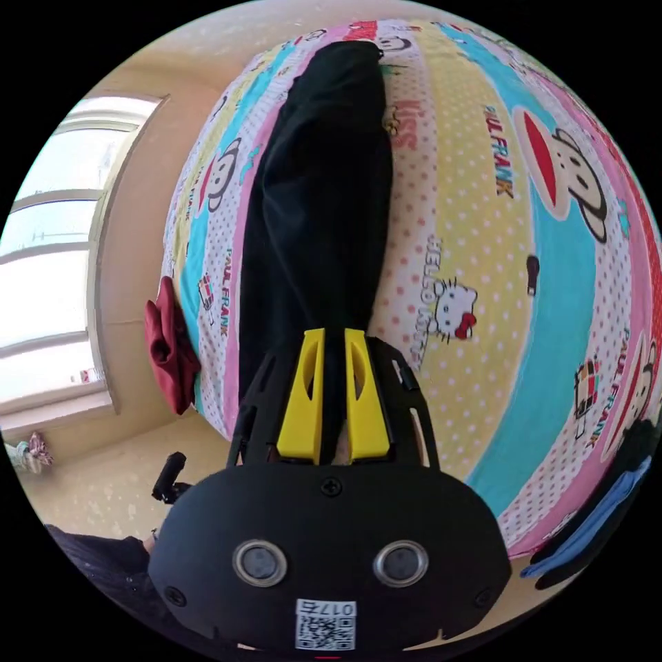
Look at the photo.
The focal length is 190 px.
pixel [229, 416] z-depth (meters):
0.37
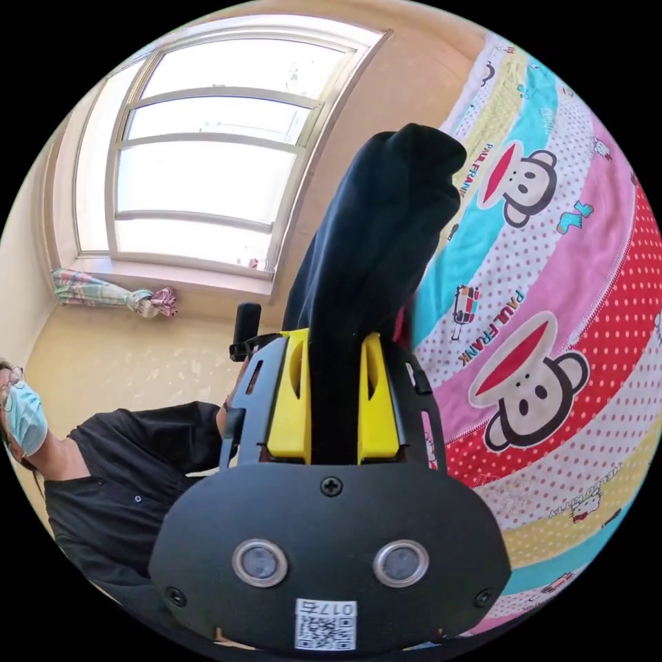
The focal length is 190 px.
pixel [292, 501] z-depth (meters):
0.04
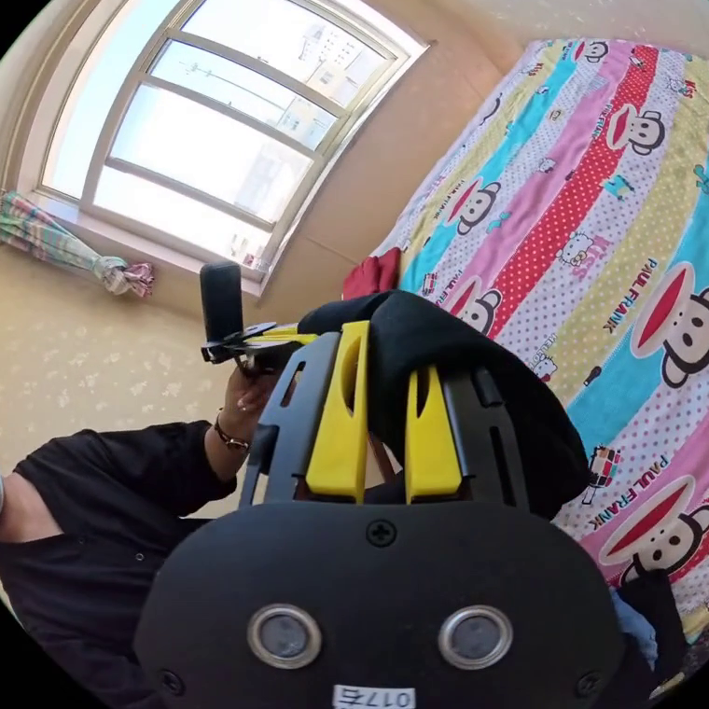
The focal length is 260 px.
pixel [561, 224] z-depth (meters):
0.46
